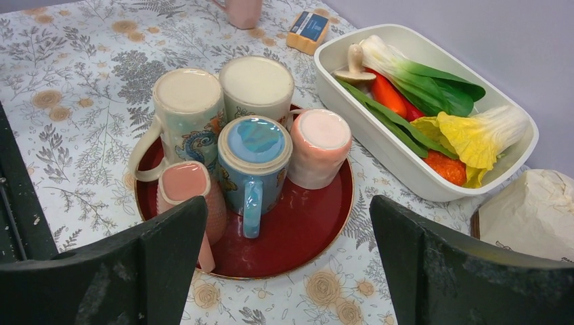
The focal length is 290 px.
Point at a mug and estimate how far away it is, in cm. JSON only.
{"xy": [256, 145], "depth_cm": 32.9}
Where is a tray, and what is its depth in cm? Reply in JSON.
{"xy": [304, 223], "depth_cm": 40.6}
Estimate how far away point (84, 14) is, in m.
0.583
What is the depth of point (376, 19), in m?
0.674
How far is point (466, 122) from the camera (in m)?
0.439
